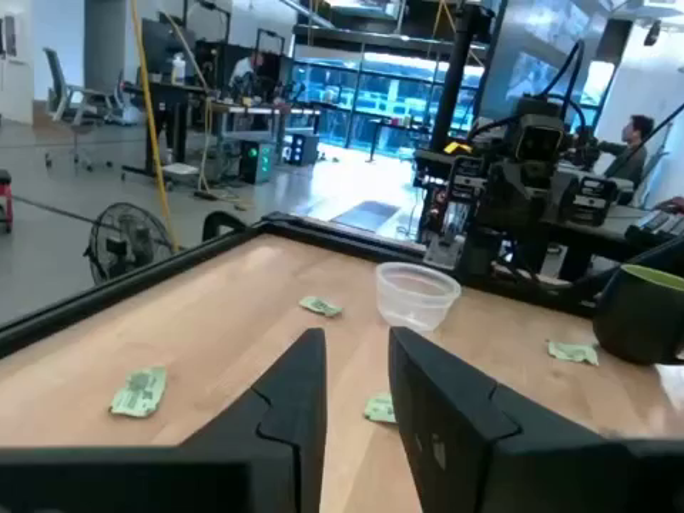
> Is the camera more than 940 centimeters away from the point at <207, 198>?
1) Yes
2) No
2
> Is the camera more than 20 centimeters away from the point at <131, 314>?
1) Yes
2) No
1
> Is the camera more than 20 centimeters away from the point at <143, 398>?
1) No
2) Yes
2
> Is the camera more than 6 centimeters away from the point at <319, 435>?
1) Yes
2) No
1
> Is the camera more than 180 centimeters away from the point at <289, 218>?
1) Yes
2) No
2
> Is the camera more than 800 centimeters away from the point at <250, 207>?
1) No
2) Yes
1
